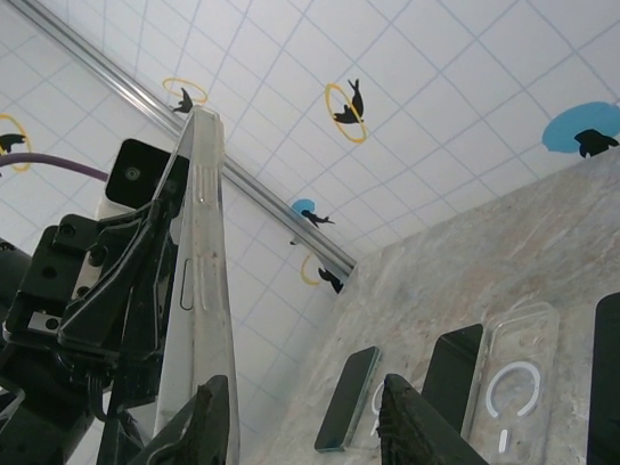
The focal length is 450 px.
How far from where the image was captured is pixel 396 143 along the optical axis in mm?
684

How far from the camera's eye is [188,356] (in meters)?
0.130

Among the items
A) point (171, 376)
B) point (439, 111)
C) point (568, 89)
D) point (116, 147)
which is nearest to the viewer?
point (171, 376)

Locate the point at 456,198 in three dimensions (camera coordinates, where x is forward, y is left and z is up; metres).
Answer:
(0.709, -0.230, 0.053)

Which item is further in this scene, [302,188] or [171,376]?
[302,188]

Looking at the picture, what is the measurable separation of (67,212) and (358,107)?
1.807 ft

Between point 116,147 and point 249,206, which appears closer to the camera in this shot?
point 116,147

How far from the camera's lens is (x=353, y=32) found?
22.83 inches

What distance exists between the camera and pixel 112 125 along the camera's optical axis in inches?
34.59

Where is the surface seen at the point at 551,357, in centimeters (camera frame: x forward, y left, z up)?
(37.2, -20.0, -10.4)

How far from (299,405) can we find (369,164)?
41.0 cm

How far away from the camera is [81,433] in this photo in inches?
10.55

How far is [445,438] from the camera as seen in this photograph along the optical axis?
0.217ft

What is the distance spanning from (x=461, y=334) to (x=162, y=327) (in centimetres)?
36.4

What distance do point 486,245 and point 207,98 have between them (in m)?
0.556

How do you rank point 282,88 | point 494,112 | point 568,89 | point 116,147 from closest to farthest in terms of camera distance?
point 568,89, point 494,112, point 282,88, point 116,147

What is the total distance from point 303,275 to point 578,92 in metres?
0.621

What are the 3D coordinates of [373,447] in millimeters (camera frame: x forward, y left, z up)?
(484, -69, -234)

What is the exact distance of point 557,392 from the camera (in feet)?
1.141

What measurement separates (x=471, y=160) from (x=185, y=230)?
56.9 centimetres

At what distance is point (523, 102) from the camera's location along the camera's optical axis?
536mm

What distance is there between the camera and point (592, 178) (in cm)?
49.6

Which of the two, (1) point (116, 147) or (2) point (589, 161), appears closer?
(2) point (589, 161)
